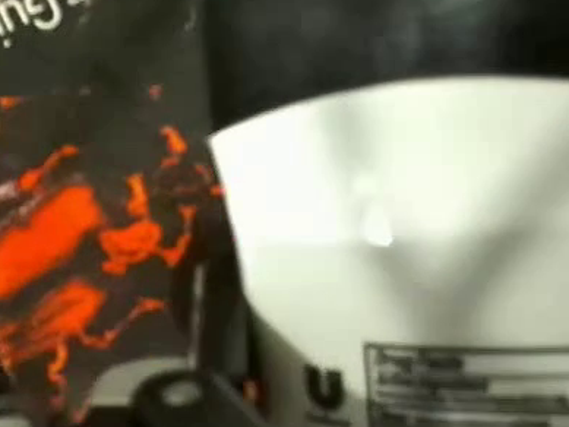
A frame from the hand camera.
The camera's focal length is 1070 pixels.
> How far does the white bottle at pixel column 492, row 259 lie from the point of view of this shot?
Approx. 4.7 in.
> What is the distance between pixel column 234, row 151 and the white bottle at pixel column 492, row 259, measured point to point?
Approx. 1.3 in.
> If you stretched a string from pixel column 79, row 92 straight to pixel column 255, row 296, how long would it be?
Approx. 1.7 in.
> Camera-to-pixel column 234, row 151 range?
Approx. 5.2 in.
> How much distance separates the camera from pixel column 79, row 92?
Approx. 6.1 in.
> how far behind pixel column 364, row 119, depth-wise, is pixel column 62, row 278?
Approx. 1.7 in.
